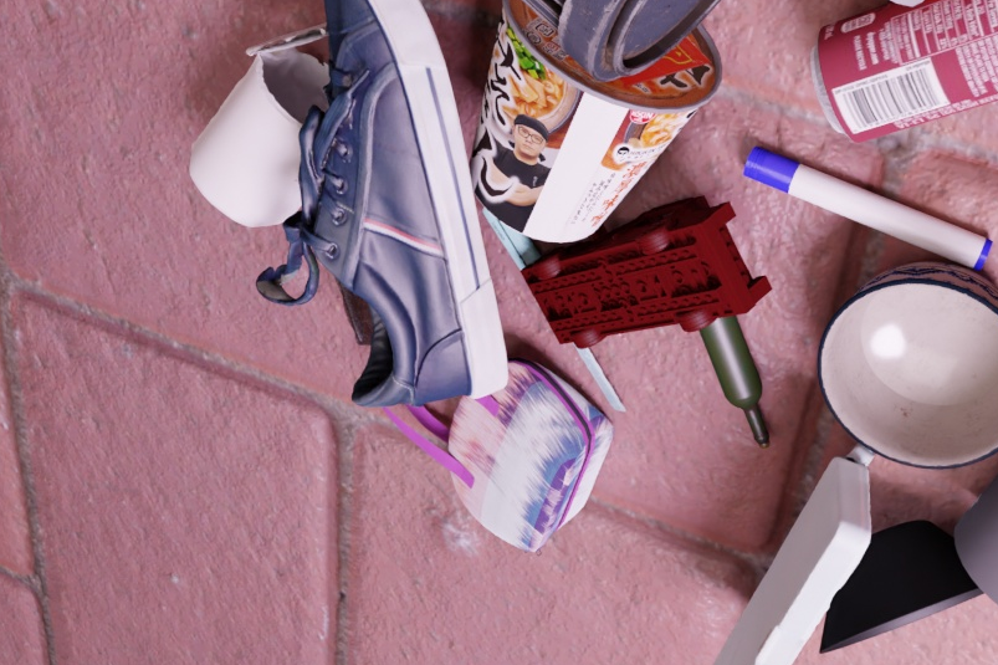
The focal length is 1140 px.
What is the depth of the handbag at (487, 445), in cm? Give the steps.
Edge pixels: (410, 407), (534, 551)
Actual span ≈ 13.1 cm
Apparent span = √((534 − 410)² + (551 − 407)²) = 190 px
Depth = focal length × actual span / apparent span = 1140 × 13.1 / 190 = 78.6 cm
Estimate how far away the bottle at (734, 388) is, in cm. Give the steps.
Edge pixels: (715, 319), (765, 446)
Actual span ≈ 8.5 cm
Apparent span = √((765 − 715)² + (446 − 319)²) = 136 px
Depth = focal length × actual span / apparent span = 1140 × 8.5 / 136 = 71.2 cm
